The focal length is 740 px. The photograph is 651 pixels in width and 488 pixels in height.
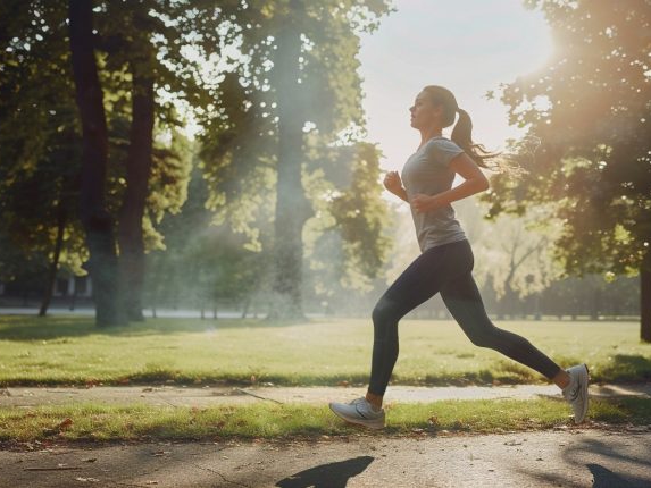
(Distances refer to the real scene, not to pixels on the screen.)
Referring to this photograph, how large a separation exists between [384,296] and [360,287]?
44.1 metres

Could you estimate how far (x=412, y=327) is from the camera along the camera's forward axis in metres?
32.0

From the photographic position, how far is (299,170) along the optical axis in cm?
2880

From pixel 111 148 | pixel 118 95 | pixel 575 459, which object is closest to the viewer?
pixel 575 459

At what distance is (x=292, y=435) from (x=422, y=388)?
4.01 meters

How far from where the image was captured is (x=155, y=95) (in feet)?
73.2

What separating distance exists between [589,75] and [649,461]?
43.4ft

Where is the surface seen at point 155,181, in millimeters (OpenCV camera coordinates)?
(-6762, -2502, 29178)

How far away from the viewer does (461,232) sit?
5.00 m

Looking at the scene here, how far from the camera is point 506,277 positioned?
1884 inches

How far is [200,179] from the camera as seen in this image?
176 feet

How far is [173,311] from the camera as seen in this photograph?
74321 millimetres

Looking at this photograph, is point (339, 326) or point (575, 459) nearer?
point (575, 459)

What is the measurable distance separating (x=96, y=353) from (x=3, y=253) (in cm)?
4209

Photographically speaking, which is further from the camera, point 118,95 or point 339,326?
point 339,326

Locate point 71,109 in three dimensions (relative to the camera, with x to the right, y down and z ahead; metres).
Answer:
(-8.87, -4.70, 25.59)

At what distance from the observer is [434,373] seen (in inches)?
398

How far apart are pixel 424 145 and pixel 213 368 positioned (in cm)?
573

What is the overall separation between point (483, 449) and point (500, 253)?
4556 cm

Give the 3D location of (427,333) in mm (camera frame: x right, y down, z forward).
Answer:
(3399, 2967, 24654)

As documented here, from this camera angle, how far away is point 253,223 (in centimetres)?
4361

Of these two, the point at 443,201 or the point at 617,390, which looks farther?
the point at 617,390

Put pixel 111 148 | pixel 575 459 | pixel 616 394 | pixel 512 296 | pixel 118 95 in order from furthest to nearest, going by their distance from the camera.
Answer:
pixel 512 296, pixel 111 148, pixel 118 95, pixel 616 394, pixel 575 459
